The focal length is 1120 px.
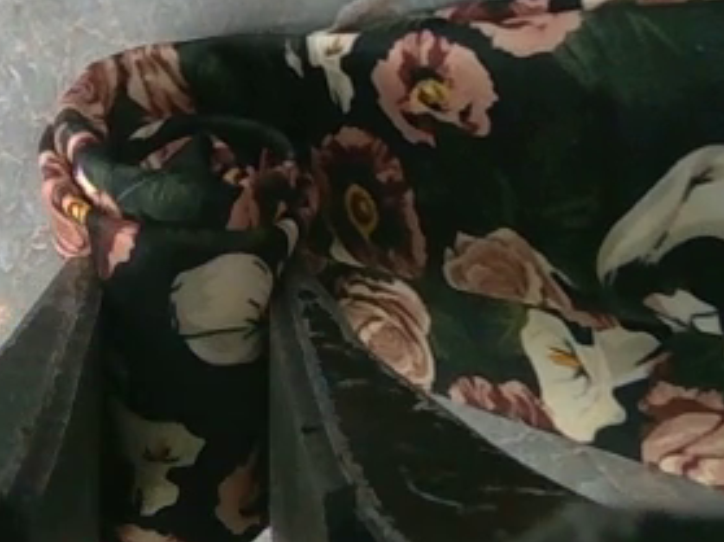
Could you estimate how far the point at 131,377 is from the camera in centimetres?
12.4

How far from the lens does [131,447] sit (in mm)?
125

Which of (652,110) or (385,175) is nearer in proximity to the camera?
(652,110)

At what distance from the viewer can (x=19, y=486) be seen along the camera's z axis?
0.252 ft

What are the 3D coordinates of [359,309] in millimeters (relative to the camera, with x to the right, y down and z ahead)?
(-1, 5, 153)

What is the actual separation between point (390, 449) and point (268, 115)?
0.073 metres

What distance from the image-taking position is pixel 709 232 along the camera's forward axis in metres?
0.107

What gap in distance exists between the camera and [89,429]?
0.106m

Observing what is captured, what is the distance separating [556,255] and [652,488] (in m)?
0.029

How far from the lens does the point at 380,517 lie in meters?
0.070

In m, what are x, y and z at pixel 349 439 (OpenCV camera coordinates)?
(-0.001, 0.013, 0.090)

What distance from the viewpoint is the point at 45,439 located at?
8.7 centimetres

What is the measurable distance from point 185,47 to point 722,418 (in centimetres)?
8.4

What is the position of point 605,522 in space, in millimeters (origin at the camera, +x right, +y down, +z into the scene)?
(7, 7, 36)

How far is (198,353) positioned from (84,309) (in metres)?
0.013

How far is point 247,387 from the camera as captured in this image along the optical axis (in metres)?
0.127

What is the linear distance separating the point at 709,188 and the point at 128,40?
11.3 centimetres

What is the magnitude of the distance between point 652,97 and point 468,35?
23 millimetres

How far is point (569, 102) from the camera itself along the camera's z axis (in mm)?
113
